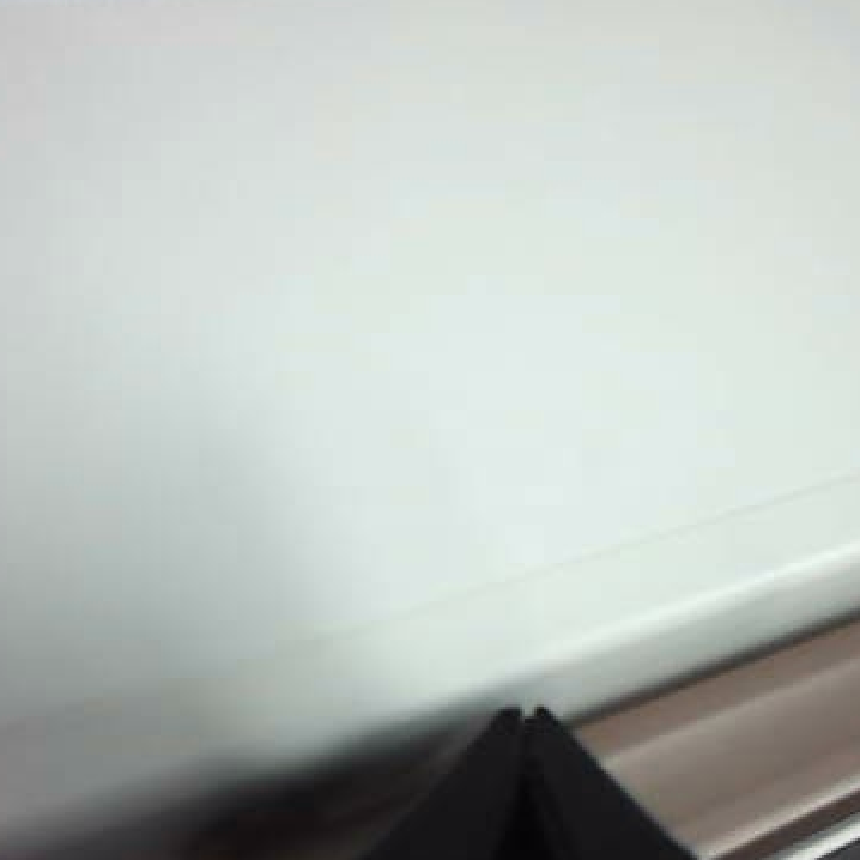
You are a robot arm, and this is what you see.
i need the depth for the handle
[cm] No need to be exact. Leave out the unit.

15

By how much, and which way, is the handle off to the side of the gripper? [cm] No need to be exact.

right 4

